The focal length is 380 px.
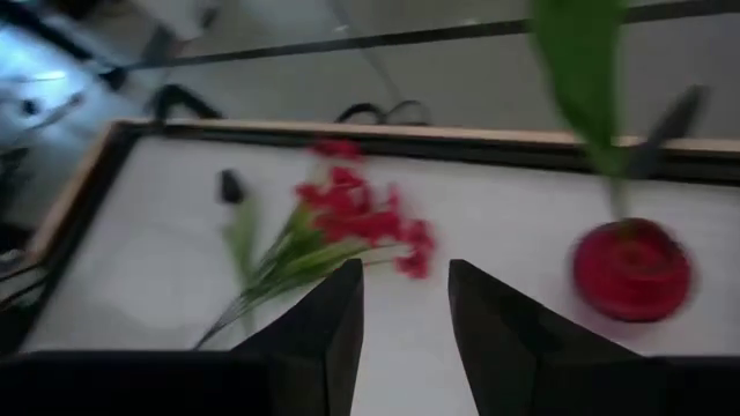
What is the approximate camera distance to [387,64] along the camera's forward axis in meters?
1.74

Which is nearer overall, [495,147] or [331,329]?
[331,329]

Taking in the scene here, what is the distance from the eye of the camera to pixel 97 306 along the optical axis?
0.54 m

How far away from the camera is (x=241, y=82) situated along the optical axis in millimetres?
2243

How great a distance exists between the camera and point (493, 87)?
1.43 metres

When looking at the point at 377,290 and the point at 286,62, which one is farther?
the point at 286,62

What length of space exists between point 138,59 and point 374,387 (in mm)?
3662

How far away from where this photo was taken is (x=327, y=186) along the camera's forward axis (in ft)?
1.28

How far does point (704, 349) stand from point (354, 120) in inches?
61.68

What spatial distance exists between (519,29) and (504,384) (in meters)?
1.71

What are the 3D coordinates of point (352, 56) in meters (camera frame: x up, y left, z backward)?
(0.775, 0.107, -1.879)

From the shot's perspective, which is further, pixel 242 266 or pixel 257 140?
pixel 257 140

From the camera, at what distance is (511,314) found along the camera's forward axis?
7.2cm

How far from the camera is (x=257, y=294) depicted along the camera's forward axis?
0.41m

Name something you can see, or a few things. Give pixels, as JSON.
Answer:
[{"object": "red vase", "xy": [633, 268]}]

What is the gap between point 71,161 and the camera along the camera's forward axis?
2868 millimetres

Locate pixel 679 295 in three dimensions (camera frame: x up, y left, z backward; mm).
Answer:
(-45, -163, -199)

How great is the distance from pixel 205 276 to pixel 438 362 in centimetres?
31.2
